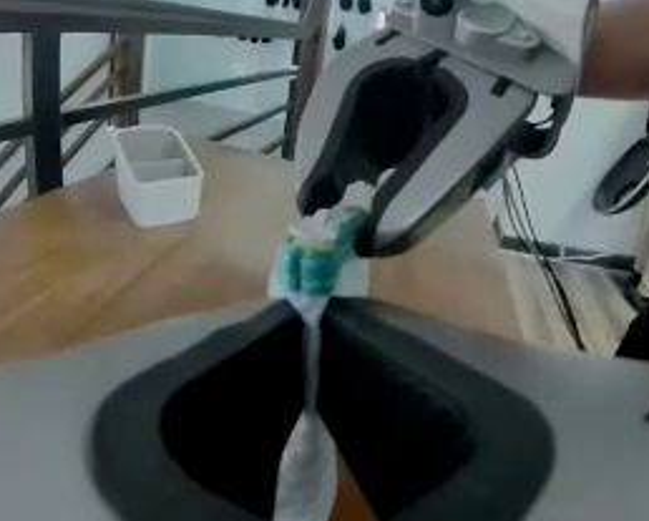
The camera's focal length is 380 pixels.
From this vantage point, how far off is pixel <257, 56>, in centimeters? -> 372.3 cm.
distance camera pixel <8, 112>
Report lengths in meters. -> 1.661 m.
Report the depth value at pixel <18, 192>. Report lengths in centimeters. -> 180.6 cm.
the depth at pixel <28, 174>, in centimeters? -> 57.7 cm.
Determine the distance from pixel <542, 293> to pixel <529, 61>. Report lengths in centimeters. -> 215.9 cm.
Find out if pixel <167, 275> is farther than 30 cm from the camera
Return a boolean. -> True
